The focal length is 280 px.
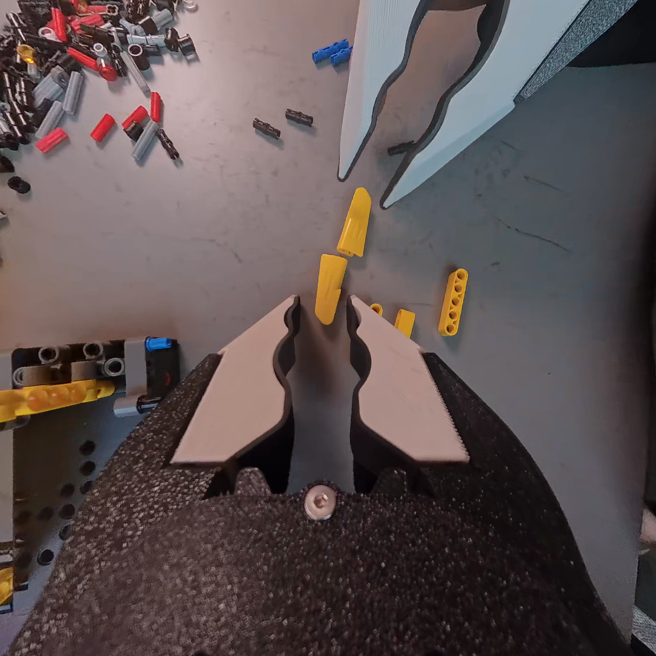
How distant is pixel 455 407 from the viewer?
0.250 ft

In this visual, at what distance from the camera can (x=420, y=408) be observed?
0.076 m

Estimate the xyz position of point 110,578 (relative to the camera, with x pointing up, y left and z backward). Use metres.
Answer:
(-0.039, 0.034, -0.043)

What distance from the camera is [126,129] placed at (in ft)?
0.490

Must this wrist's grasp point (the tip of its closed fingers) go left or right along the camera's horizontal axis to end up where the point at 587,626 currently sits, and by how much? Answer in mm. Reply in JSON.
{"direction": "right", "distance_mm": 39}

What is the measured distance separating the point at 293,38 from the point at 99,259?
0.583ft

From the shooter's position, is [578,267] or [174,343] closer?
[174,343]

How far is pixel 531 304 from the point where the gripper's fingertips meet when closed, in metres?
0.126

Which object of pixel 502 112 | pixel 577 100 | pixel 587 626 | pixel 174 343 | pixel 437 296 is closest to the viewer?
pixel 587 626

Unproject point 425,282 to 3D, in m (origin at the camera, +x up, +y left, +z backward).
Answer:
(0.027, -0.058, -0.164)

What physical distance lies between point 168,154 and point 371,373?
0.165 metres

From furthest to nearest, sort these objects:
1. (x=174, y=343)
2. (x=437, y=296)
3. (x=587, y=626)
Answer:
(x=437, y=296), (x=174, y=343), (x=587, y=626)

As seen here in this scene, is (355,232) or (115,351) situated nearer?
(115,351)

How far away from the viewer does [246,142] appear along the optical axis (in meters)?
0.162

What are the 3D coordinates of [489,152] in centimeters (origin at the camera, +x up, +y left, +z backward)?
(11.3, -10.4, -17.7)

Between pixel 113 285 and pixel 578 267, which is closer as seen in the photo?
pixel 113 285

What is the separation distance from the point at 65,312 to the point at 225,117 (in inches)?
5.51

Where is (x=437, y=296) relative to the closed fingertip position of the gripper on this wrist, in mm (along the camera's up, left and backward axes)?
(4, -65, -12)

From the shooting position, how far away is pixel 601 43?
18.0 centimetres

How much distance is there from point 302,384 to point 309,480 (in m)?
0.050

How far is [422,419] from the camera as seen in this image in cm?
7.3

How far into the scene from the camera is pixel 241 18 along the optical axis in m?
0.170

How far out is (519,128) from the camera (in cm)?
18.1

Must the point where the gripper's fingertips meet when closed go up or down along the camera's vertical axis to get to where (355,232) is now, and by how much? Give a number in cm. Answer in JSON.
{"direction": "up", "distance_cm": 4.0}

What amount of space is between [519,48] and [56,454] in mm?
240

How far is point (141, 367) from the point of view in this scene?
4.47 inches
